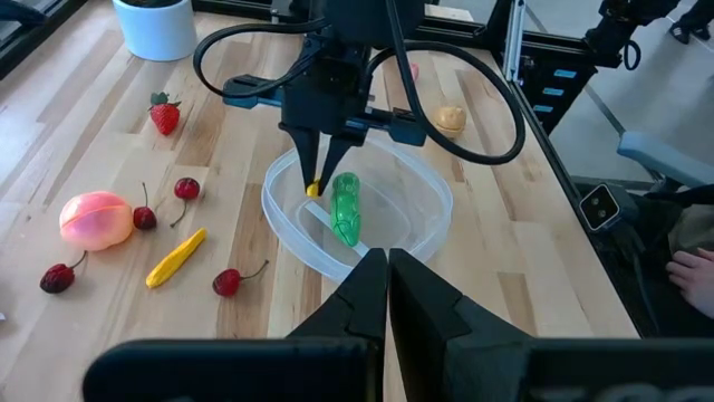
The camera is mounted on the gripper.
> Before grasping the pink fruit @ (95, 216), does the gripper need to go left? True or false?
True
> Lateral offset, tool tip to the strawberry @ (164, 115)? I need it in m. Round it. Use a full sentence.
The off-center distance of the strawberry @ (164, 115) from the gripper centerline is 0.24 metres left.
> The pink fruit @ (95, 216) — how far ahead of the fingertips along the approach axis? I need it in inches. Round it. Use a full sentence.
To be level with the pink fruit @ (95, 216), the gripper must still advance 7 inches.
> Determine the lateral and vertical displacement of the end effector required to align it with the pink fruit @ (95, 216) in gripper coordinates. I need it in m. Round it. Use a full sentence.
The sideways and vertical offset from the gripper's axis to the pink fruit @ (95, 216) is 0.24 metres left and 0.06 metres down.
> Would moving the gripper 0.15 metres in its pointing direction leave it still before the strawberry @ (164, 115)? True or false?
True
